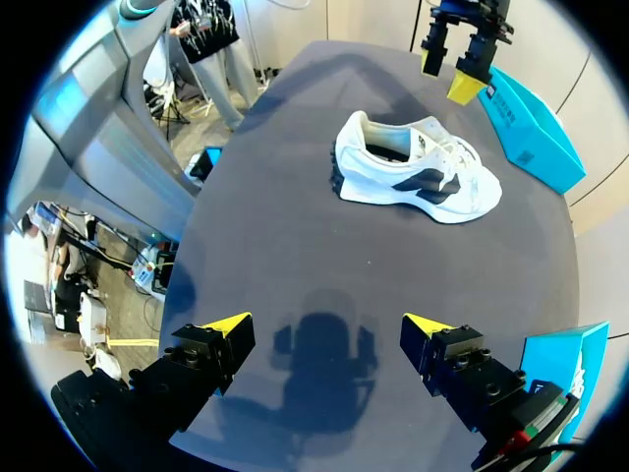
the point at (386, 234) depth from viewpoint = 29 centimetres
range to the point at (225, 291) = 26 centimetres
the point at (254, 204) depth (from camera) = 31 centimetres
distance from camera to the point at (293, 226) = 29 centimetres
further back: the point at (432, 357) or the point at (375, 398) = The point at (375, 398)
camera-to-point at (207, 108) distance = 155 centimetres
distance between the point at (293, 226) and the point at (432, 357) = 25 centimetres
